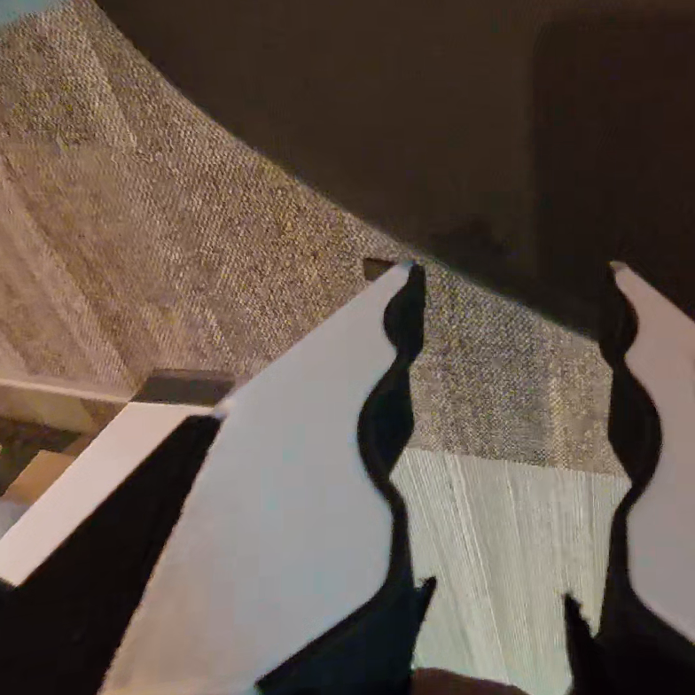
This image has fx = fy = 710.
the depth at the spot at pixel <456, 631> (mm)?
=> 1571
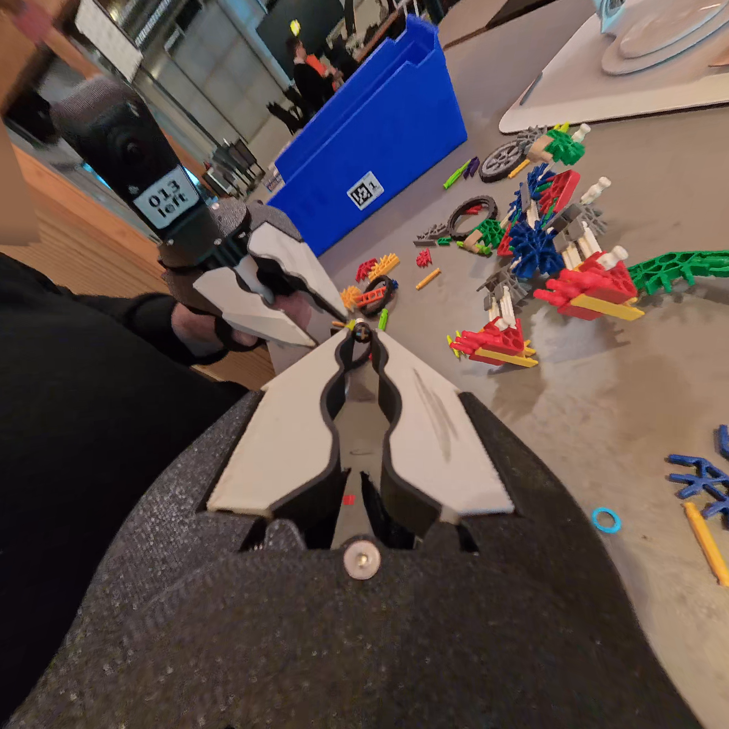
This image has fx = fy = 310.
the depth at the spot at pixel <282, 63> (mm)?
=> 4725
